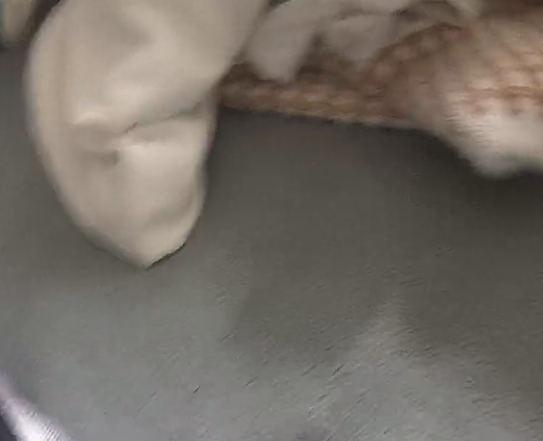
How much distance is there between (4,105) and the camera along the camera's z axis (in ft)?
1.102

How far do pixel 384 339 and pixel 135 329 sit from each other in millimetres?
91

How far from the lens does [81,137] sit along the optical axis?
0.223m

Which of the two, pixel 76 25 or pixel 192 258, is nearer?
pixel 192 258

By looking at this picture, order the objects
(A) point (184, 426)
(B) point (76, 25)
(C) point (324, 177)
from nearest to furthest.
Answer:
(A) point (184, 426), (C) point (324, 177), (B) point (76, 25)

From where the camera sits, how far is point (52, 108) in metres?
0.257

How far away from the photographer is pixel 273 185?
0.756ft

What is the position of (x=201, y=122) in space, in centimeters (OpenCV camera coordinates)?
(-2.6, -3.9, 20.9)

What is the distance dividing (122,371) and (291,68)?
14.4 cm

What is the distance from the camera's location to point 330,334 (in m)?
0.177

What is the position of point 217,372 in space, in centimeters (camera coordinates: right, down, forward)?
(-1.8, 5.1, 17.6)

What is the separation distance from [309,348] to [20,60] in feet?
1.120

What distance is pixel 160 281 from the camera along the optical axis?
208mm

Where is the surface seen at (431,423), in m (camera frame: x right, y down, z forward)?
(0.050, 0.057, 0.149)

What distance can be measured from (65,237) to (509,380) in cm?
19.3

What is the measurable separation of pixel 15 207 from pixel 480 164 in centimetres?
21.8

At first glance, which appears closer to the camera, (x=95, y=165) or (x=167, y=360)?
(x=167, y=360)

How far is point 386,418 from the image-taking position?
0.502 ft

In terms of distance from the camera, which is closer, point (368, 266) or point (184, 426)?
point (184, 426)

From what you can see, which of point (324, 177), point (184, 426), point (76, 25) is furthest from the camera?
point (76, 25)

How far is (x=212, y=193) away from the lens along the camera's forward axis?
0.233 m

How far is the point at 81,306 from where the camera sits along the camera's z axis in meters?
0.206

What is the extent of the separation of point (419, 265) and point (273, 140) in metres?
0.094
